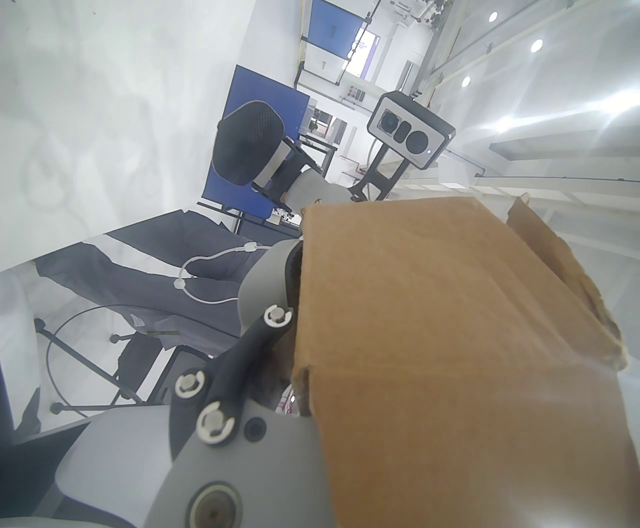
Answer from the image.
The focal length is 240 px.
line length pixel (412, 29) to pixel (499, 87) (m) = 2.80
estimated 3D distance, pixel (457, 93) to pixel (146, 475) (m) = 7.29
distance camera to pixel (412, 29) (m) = 5.35
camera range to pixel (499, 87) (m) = 4.19
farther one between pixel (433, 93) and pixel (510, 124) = pixel (433, 93)
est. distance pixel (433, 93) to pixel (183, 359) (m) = 7.12
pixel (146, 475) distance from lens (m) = 0.30
